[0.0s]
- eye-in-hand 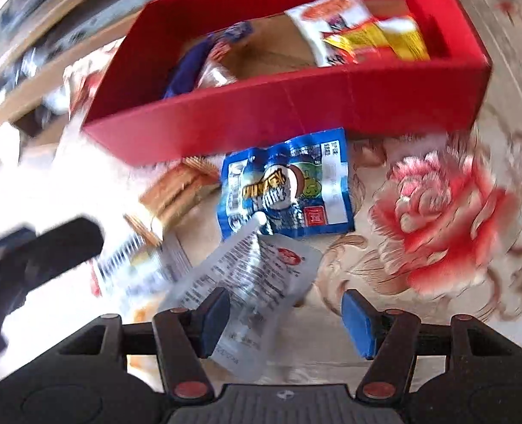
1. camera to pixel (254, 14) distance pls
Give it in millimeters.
292
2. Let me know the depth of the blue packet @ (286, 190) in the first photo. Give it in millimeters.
197
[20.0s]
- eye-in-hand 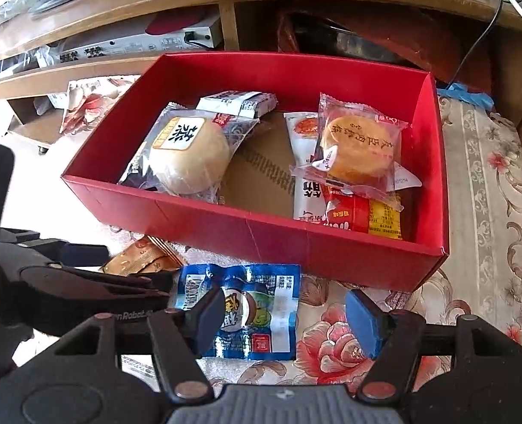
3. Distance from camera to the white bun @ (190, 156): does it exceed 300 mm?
No.
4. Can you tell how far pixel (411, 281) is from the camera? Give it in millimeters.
188
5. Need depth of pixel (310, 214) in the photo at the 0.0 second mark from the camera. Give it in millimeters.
189
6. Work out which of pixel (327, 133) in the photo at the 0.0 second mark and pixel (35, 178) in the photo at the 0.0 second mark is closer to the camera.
pixel (327, 133) in the photo at the 0.0 second mark
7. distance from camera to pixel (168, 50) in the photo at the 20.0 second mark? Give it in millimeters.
387
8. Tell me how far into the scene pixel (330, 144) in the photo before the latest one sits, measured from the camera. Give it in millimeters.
198
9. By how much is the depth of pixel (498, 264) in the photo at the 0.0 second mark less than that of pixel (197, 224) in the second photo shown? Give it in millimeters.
62
